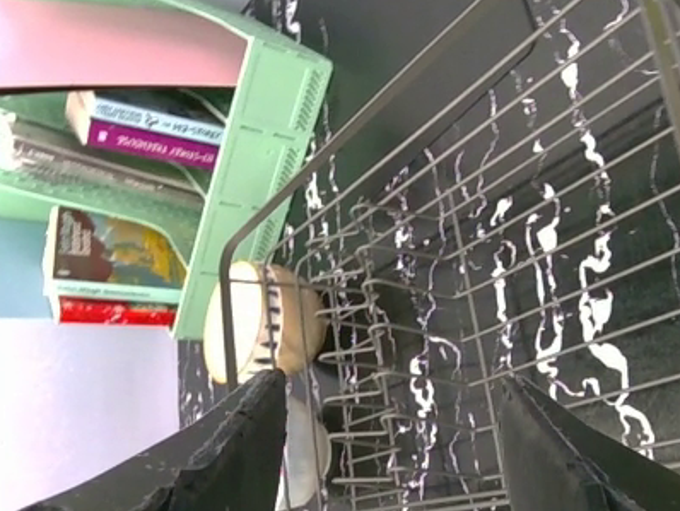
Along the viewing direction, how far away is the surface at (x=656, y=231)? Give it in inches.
14.0

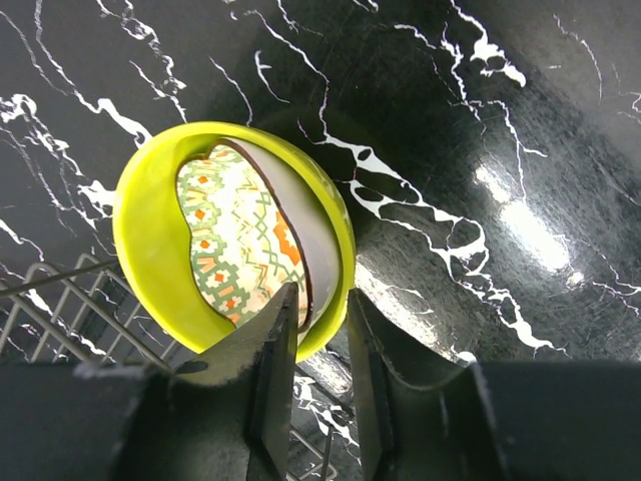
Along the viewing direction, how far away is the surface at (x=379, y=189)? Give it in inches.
7.6

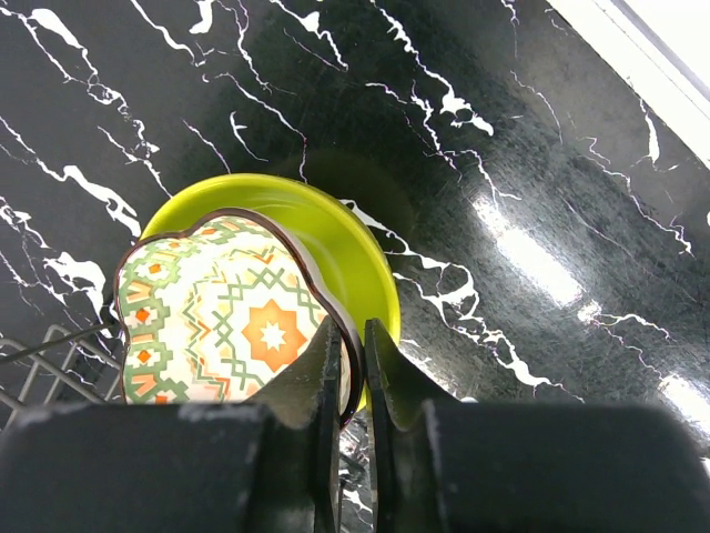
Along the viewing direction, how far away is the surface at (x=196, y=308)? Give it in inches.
6.2

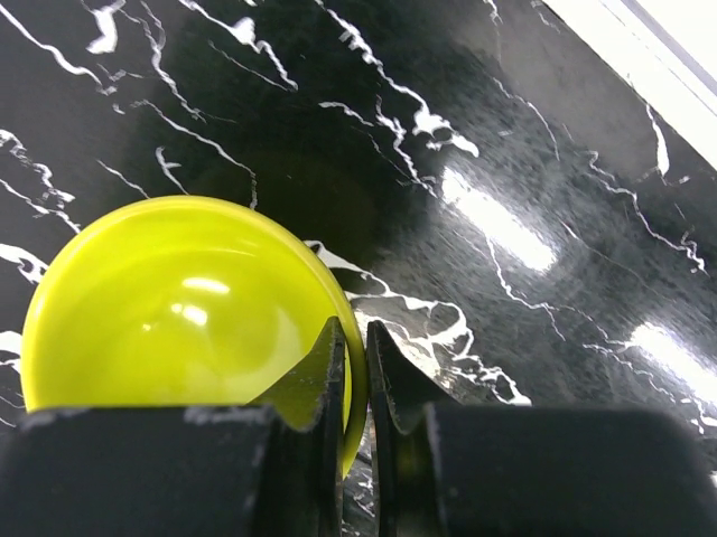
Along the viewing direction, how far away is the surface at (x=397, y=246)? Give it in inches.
6.9

